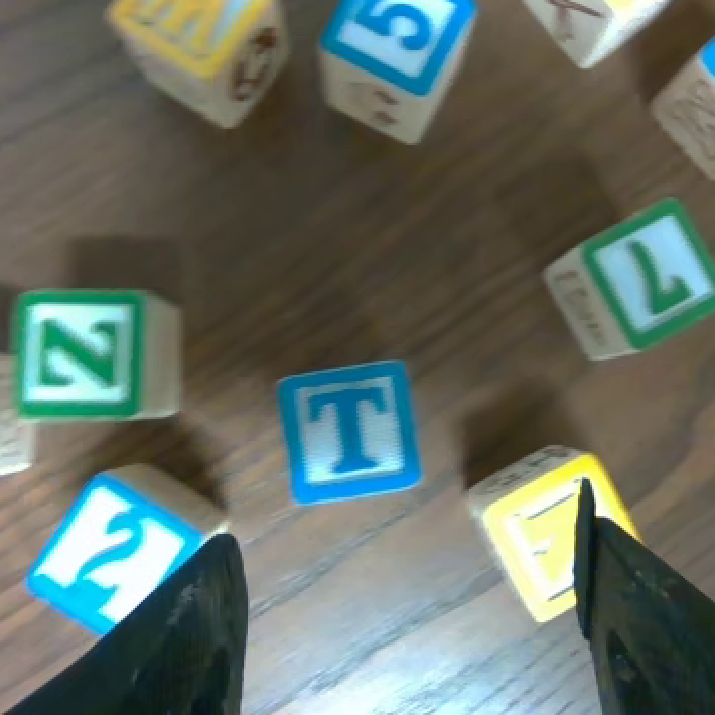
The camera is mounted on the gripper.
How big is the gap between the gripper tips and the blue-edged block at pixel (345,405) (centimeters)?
6.2 cm.
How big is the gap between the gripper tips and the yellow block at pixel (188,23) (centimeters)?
14.0 cm.
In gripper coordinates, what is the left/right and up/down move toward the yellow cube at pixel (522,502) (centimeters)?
2.9 cm to the right / 2.5 cm down.
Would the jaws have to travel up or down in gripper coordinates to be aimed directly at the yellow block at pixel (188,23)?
Up.
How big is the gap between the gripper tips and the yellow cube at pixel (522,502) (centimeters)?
6.4 cm.
